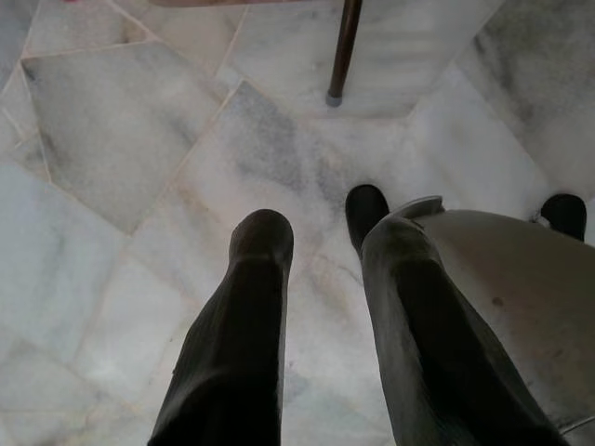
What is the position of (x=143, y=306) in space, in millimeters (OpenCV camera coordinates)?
(-280, 149, 678)

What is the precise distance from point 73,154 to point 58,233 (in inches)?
5.68

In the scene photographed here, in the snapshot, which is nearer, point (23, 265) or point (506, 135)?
point (506, 135)

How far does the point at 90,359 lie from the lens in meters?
0.703

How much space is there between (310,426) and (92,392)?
1.358 ft

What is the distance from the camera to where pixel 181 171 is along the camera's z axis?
63.9cm

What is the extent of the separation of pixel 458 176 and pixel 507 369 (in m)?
0.601

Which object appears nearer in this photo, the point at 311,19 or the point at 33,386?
the point at 311,19

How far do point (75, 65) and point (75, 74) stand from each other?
0.015m

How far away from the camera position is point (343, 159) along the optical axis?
0.619 metres

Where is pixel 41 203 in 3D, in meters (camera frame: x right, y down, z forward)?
(-0.456, -0.034, 0.666)

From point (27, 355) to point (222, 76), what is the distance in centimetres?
63.1

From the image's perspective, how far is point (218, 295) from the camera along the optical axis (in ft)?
0.243

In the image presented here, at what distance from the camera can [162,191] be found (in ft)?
2.119

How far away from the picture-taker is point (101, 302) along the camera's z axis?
68.4 centimetres

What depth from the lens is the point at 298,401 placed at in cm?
68.7

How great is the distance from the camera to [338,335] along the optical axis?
66.2 centimetres

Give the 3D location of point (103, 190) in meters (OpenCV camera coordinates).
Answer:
(-0.339, -0.055, 0.654)

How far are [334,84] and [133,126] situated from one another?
1.127 feet

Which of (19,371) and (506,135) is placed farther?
(19,371)

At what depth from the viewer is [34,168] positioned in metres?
0.659
